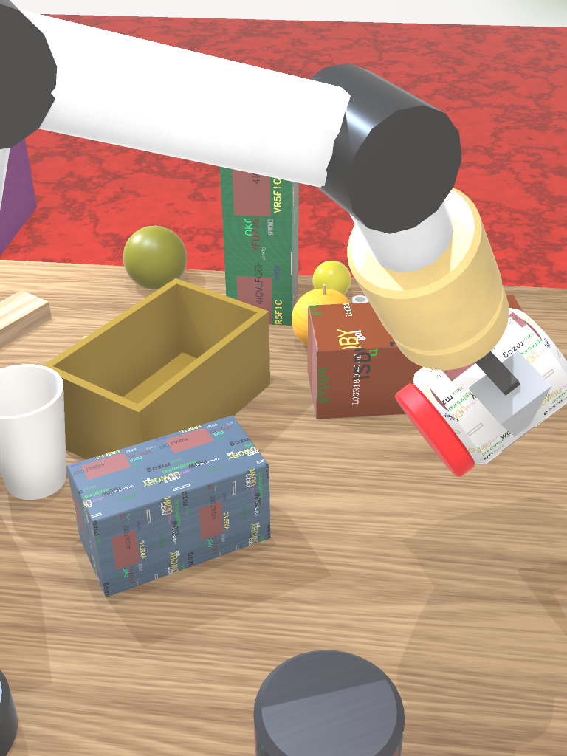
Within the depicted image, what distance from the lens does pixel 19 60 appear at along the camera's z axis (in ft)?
1.133

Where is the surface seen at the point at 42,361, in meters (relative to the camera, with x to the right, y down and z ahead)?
(-0.229, -0.016, 0.891)

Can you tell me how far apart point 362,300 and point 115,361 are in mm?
283

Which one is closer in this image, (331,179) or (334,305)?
(331,179)

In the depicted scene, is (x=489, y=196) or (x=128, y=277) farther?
(x=489, y=196)

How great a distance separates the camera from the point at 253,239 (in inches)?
34.85

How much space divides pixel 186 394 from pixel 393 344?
0.178m

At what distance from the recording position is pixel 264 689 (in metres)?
0.466

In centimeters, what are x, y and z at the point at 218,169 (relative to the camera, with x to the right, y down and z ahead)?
(-23.2, -75.0, 337.1)

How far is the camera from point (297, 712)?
0.455 meters

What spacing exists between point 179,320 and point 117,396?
175 millimetres

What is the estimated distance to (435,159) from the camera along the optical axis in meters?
0.395

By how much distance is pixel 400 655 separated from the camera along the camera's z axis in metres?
0.614

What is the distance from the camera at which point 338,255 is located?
9.327 feet

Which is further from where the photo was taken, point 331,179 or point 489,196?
point 489,196

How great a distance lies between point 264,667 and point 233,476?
12.8cm

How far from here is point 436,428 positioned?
0.588 meters

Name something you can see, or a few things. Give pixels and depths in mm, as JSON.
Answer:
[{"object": "box", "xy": [170, 503], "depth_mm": 635}, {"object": "ball", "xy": [332, 276], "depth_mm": 952}]
